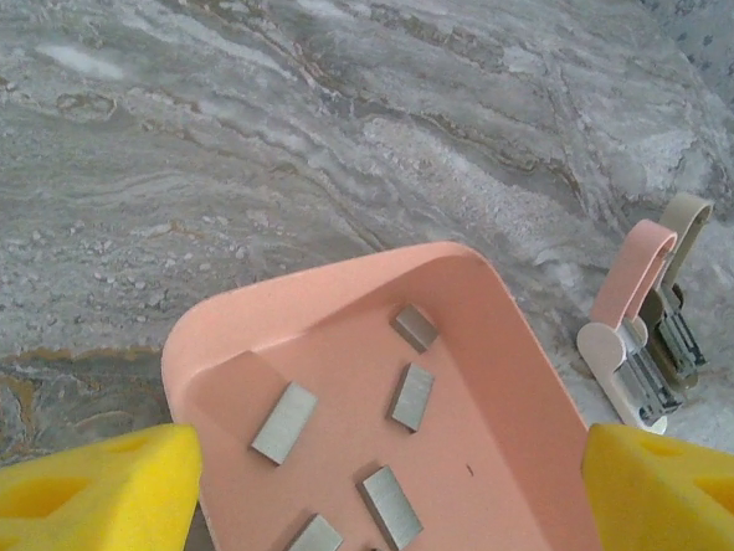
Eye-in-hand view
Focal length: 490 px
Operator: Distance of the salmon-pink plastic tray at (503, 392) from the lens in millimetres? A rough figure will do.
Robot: 201 mm
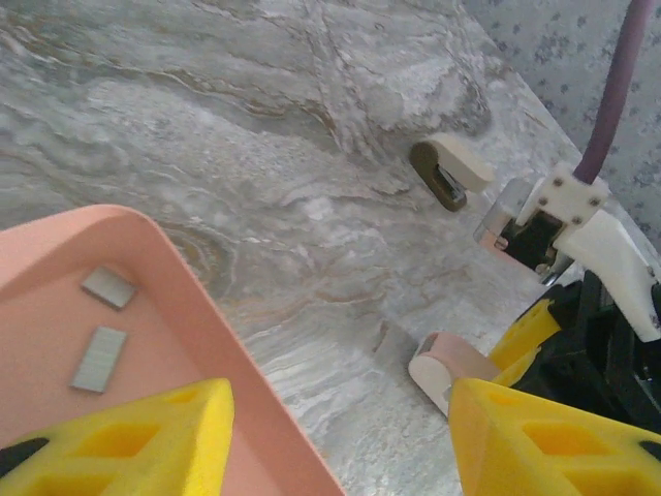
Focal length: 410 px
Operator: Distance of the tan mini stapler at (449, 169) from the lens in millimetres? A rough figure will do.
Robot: 327 mm
